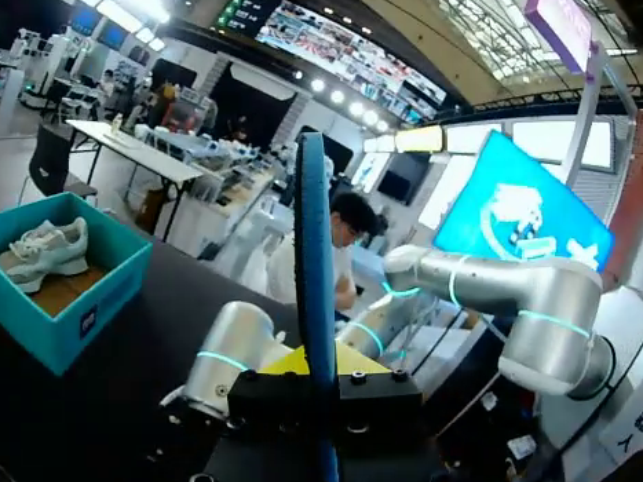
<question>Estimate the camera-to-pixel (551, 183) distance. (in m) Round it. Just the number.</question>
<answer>1.1</answer>
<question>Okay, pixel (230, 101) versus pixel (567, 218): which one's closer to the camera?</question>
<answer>pixel (567, 218)</answer>
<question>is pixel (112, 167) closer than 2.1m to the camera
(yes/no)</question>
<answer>no</answer>
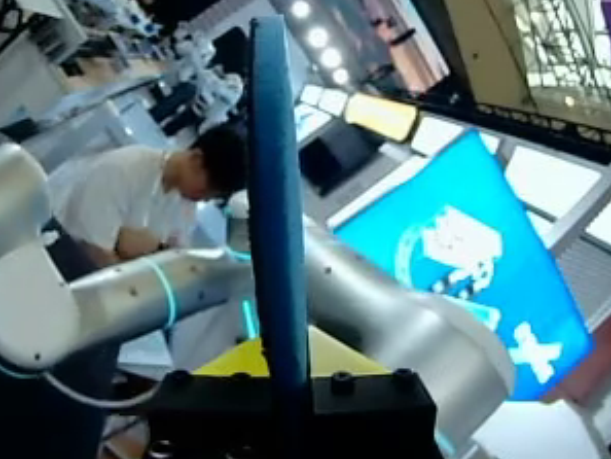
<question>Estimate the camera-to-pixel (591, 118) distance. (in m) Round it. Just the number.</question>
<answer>4.3</answer>
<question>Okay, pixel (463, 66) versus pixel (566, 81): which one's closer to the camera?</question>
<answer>pixel (566, 81)</answer>
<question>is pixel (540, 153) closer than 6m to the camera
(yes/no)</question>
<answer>yes</answer>
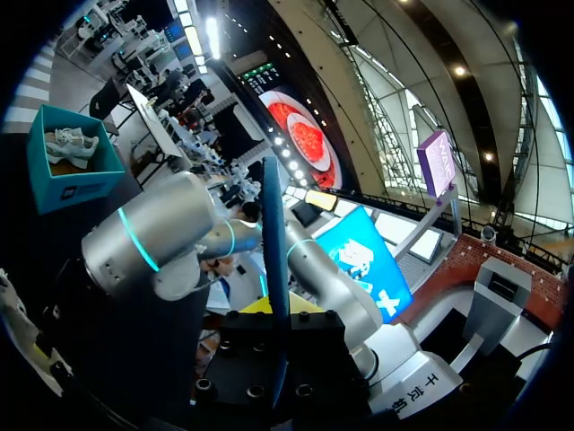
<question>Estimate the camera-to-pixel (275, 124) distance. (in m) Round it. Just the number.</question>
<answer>6.1</answer>
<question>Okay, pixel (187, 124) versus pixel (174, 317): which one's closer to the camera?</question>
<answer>pixel (174, 317)</answer>
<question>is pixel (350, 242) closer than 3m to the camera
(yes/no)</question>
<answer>yes</answer>
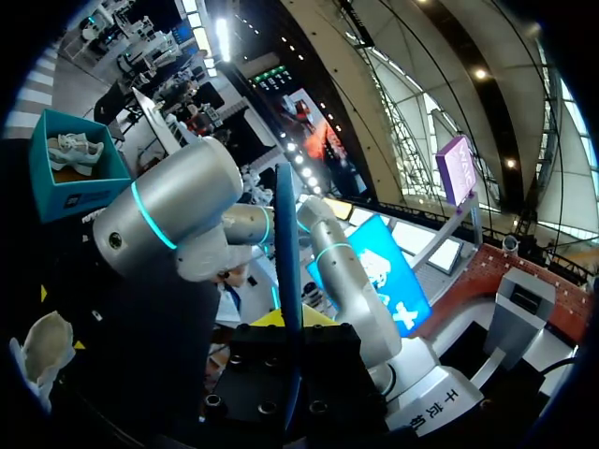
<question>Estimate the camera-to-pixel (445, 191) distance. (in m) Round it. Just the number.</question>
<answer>1.7</answer>
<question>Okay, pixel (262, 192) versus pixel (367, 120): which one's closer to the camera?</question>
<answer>pixel (262, 192)</answer>
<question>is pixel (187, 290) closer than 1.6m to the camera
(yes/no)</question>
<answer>yes</answer>
